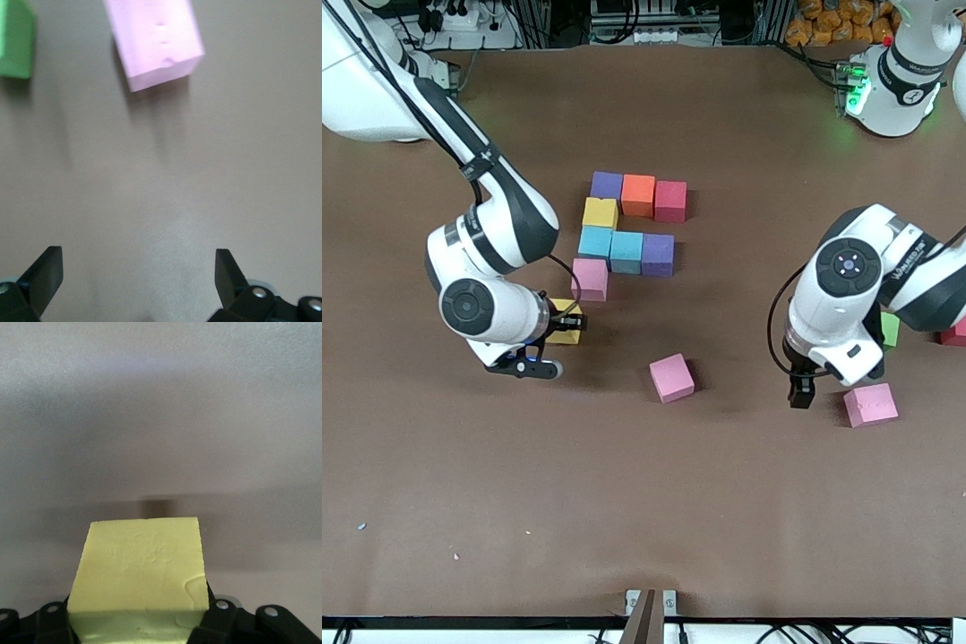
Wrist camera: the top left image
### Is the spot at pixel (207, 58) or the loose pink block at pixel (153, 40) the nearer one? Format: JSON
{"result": "loose pink block at pixel (153, 40)"}

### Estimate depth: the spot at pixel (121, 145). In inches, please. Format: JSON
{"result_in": 10.2}

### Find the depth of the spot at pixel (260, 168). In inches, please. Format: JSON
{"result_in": 10.8}

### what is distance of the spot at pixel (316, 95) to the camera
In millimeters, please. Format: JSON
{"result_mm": 271}

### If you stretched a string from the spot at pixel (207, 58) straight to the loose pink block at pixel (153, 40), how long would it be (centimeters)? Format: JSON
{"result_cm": 8.2}

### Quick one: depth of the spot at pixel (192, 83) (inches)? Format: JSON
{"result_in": 10.2}

